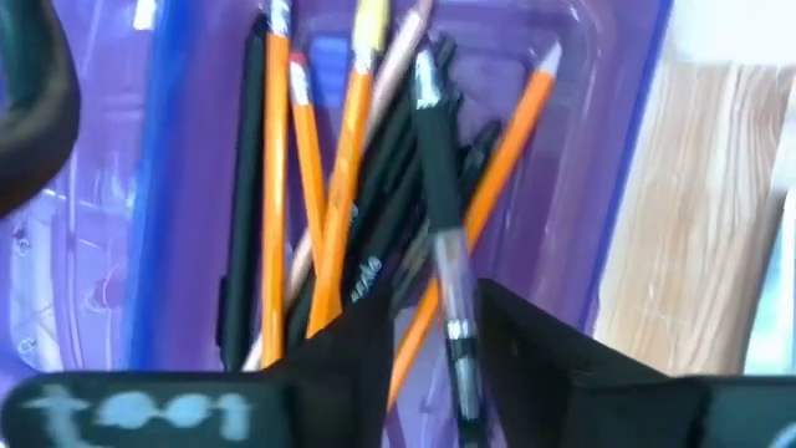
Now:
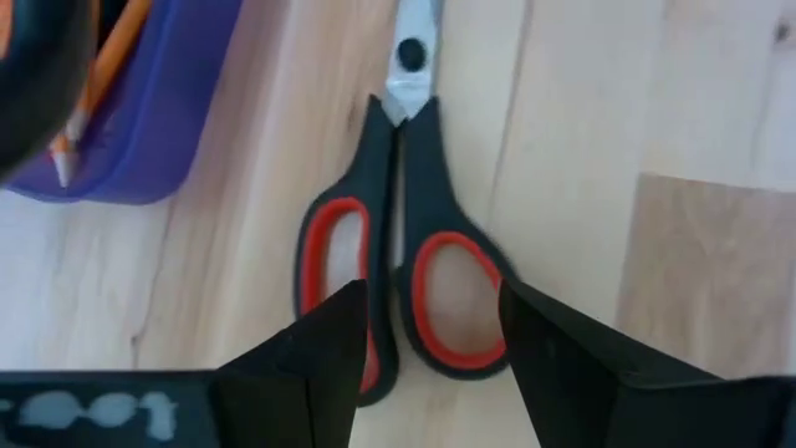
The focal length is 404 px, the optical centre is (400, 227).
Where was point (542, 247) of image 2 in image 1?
out of view
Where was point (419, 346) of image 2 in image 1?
out of view
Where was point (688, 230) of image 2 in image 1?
out of view
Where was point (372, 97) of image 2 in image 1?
out of view
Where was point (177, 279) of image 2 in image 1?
out of view
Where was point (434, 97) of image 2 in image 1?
out of view
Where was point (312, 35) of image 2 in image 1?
hidden
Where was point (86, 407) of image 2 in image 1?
on the gripper
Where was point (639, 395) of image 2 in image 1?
on the gripper
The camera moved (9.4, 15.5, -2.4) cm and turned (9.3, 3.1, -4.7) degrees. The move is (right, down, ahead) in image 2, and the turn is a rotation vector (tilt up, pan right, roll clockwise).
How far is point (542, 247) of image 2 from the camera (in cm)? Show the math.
Match in image 1: out of view, so can't triangulate
Depth by eye ≈ 12.9 cm
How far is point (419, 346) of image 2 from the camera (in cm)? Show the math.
Match in image 1: out of view, so can't triangulate
Depth by eye ≈ 12.4 cm
